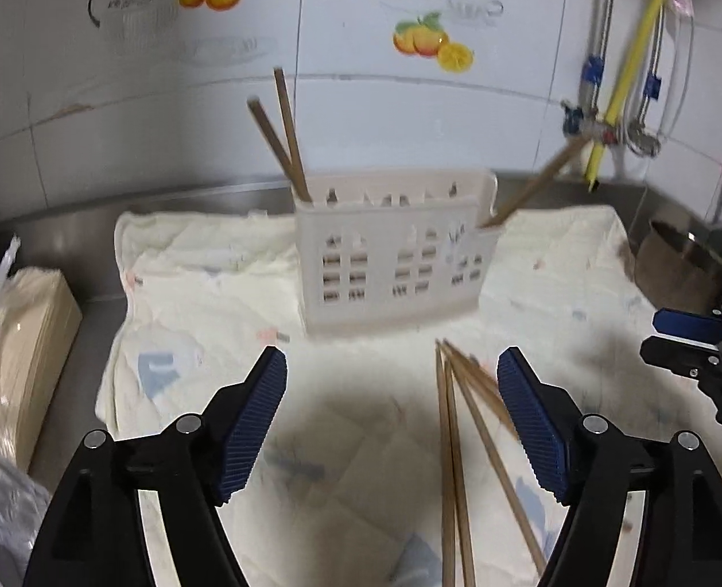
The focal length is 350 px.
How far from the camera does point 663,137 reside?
43.2cm

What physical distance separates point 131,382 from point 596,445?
1.069ft

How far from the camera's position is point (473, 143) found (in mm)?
397

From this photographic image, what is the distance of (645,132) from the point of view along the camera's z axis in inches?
14.71

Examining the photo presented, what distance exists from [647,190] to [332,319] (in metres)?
0.63

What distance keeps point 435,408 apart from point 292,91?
0.33m

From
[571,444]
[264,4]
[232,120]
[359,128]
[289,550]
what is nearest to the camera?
[571,444]

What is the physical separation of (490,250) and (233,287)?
0.27 metres

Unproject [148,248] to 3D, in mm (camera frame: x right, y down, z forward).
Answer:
(-228, -42, 326)

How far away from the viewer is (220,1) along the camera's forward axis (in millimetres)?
230

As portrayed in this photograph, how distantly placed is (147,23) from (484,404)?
479 mm

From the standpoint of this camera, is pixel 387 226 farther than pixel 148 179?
No

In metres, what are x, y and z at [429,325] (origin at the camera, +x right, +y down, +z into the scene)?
(0.070, 0.034, 0.357)

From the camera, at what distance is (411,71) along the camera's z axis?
0.32 m

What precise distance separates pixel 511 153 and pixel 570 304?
21.5 cm

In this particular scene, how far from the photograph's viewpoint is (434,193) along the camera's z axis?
1.084 ft

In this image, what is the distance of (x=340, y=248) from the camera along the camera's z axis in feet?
0.90

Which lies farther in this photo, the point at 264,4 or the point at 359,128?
the point at 359,128

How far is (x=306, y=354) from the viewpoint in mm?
321

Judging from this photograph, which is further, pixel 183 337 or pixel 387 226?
pixel 183 337

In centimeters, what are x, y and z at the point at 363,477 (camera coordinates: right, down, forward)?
(-0.1, 13.4, 23.3)

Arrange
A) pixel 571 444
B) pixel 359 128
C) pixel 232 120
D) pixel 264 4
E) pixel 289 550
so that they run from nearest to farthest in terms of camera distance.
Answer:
pixel 571 444 → pixel 289 550 → pixel 264 4 → pixel 232 120 → pixel 359 128

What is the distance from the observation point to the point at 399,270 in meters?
0.30
